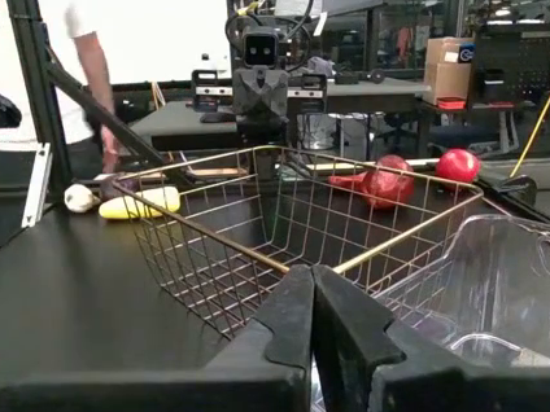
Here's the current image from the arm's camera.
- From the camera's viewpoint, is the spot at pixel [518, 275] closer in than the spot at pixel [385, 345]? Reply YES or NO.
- NO
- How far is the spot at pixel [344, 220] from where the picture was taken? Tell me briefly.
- About 629 mm.
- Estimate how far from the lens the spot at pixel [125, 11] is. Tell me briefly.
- Roughly 3180 mm.
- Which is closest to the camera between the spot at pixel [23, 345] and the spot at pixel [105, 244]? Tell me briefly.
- The spot at pixel [23, 345] is closer.
